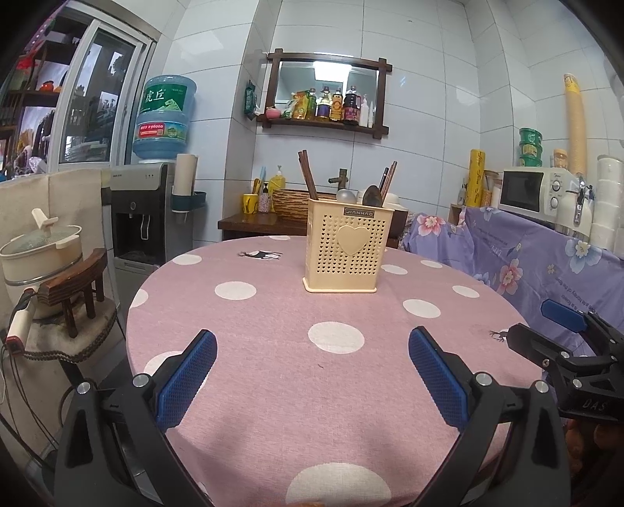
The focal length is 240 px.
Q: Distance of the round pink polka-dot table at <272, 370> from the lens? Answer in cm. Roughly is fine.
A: 22 cm
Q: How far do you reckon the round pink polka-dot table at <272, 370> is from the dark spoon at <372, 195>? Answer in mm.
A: 335 mm
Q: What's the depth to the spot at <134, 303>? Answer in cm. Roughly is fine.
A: 29 cm
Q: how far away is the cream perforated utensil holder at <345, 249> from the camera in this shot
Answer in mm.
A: 393 mm
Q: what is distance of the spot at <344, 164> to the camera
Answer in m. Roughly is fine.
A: 1.33 m
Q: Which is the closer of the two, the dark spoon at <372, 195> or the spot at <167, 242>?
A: the dark spoon at <372, 195>
